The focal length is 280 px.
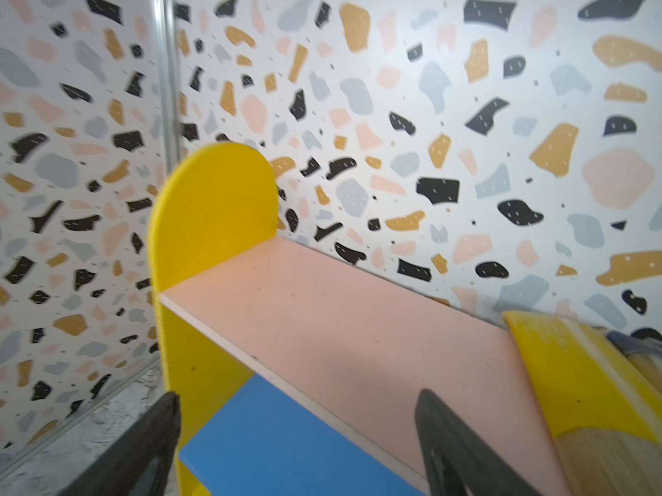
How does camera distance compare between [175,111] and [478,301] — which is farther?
[175,111]

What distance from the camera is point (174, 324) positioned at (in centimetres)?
30.2

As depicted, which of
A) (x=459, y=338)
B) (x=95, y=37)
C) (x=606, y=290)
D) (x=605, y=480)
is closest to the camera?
(x=605, y=480)

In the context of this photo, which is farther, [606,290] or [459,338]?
[606,290]

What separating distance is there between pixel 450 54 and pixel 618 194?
24.1cm

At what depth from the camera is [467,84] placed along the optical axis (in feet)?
1.208

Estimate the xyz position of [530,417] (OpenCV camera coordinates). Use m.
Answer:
(0.149, 0.121, 0.232)

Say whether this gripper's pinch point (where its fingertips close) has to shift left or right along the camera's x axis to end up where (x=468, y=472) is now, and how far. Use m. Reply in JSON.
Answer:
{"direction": "right", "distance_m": 0.044}

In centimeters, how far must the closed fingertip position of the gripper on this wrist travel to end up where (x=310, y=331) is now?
17.5

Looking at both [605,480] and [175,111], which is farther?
[175,111]

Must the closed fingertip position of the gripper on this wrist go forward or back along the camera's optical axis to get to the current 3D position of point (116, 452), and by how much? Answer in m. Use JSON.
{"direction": "back", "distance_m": 0.033}

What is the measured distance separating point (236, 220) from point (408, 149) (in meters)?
0.261

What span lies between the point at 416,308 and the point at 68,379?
0.706 metres

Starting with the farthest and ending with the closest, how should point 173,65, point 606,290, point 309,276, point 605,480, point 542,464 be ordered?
point 173,65 → point 606,290 → point 309,276 → point 542,464 → point 605,480

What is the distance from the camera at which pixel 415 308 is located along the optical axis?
330mm

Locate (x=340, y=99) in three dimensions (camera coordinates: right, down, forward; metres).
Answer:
(0.012, -0.214, 0.430)

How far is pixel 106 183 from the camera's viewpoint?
0.496 m

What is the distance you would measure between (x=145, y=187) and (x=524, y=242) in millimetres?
688

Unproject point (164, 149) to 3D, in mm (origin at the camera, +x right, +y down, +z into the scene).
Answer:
(-369, -204, 574)

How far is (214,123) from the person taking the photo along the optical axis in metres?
0.532

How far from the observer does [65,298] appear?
0.484 metres

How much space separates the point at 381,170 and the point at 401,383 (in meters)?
0.298

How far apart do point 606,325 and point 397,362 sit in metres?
0.312

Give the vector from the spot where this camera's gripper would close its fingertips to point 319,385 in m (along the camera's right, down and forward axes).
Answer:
(0.002, 0.050, 0.123)

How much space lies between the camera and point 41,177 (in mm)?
405

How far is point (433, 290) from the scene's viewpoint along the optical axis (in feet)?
1.526

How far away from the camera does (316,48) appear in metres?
0.419
